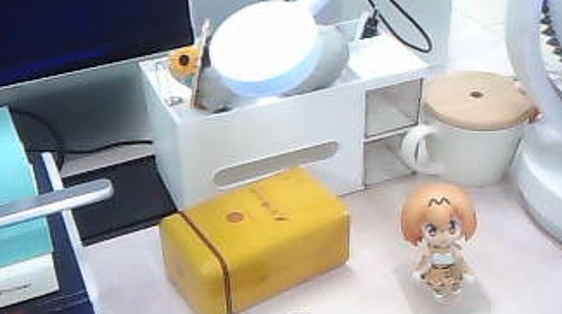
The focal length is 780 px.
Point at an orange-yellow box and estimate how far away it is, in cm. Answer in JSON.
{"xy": [258, 238], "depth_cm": 60.3}
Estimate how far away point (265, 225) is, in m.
0.617
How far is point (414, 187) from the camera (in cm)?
75.5
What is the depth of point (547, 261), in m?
0.662
